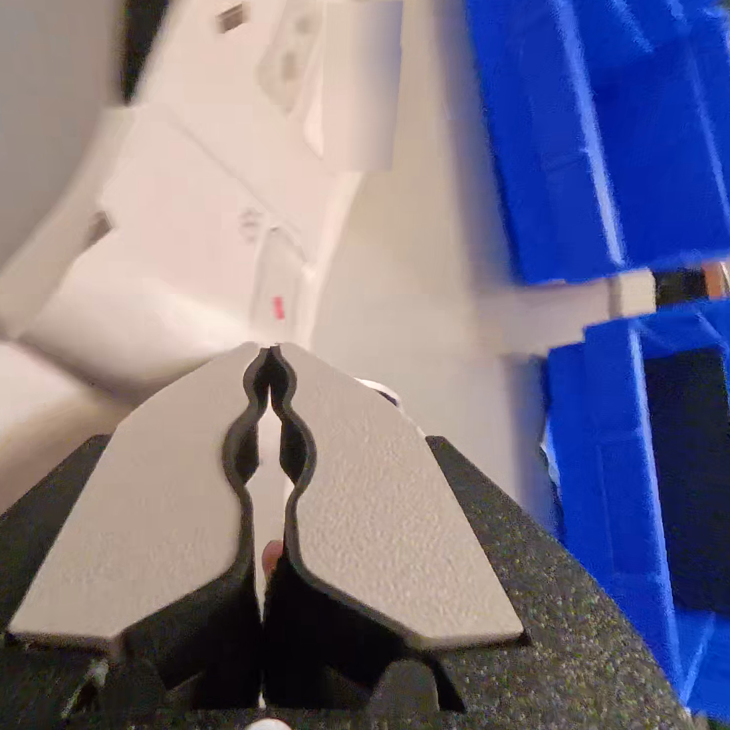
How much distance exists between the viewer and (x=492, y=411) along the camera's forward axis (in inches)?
12.00

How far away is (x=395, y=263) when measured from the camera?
0.24 meters

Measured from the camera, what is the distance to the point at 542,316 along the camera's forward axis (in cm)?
38.4

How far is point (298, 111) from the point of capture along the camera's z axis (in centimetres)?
19.8

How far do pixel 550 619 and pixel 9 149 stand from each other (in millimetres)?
97

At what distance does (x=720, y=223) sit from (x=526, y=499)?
335 millimetres

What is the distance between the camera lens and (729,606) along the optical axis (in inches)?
16.10

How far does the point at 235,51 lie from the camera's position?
174 mm

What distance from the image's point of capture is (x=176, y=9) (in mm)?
155

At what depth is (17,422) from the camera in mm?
104

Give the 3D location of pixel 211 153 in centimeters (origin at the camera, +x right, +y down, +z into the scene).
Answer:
(-4.8, -6.4, 16.0)

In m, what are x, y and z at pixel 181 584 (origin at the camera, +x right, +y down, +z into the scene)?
(-0.024, 0.029, 0.065)

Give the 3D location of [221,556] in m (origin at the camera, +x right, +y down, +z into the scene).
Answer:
(-0.020, 0.026, 0.070)

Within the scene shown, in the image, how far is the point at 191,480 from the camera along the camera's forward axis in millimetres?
81

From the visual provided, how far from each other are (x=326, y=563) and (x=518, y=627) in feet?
0.08
